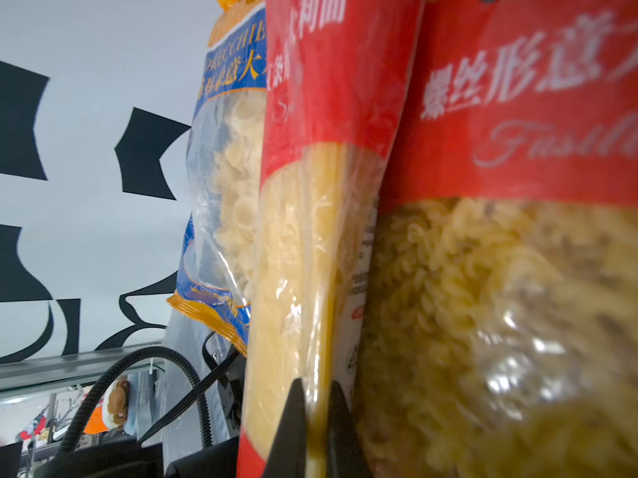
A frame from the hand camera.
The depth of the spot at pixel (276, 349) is 9.8 cm.
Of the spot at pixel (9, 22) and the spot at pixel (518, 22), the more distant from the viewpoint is the spot at pixel (9, 22).
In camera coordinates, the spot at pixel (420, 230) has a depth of 8.1 cm.
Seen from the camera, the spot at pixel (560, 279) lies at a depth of 5.5 cm.
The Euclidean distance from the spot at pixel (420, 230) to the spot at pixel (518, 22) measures 5.2 cm.
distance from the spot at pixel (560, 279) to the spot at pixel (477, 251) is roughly 1.8 cm
